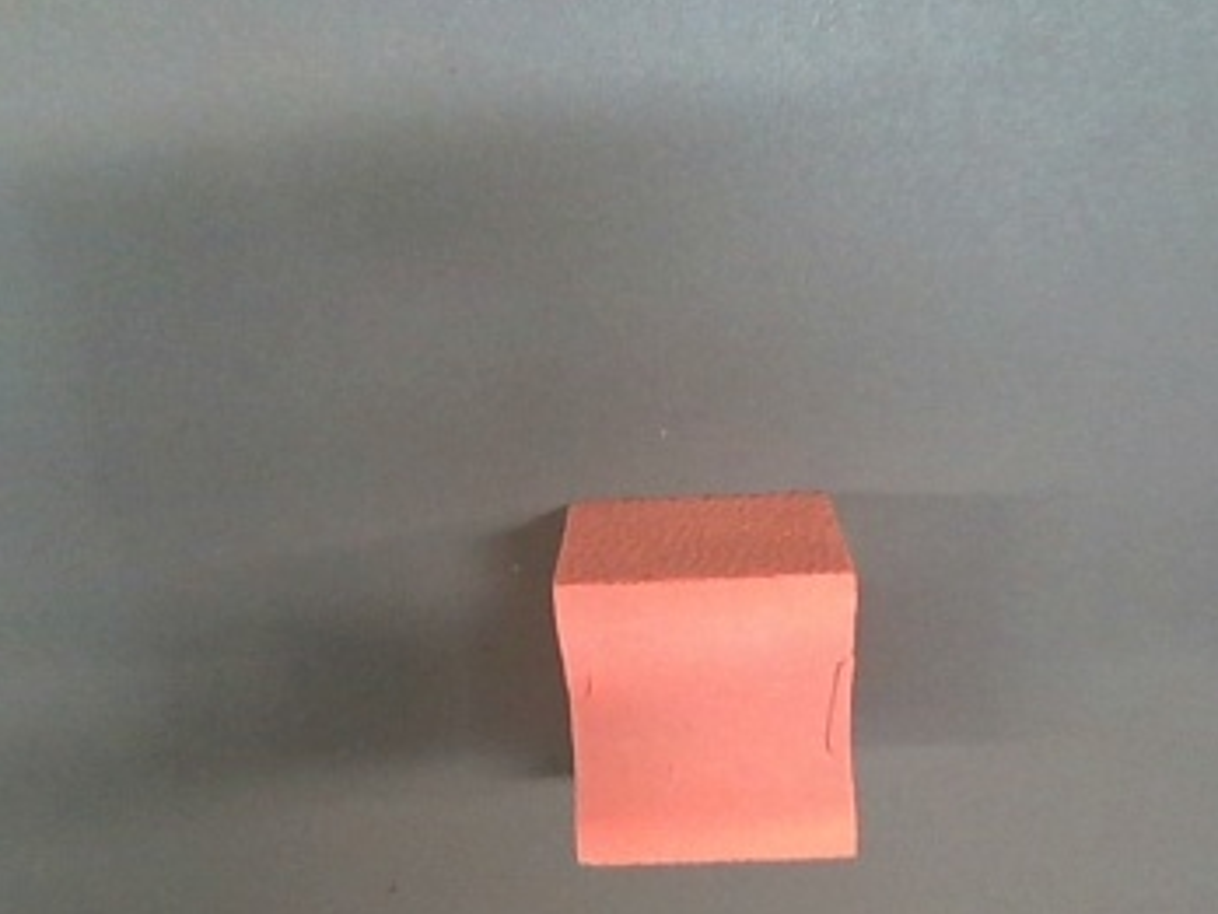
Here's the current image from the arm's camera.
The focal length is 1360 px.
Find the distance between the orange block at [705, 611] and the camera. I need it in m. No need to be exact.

0.27

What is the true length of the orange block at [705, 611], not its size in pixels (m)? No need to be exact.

0.08

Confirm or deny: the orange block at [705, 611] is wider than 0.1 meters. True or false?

False

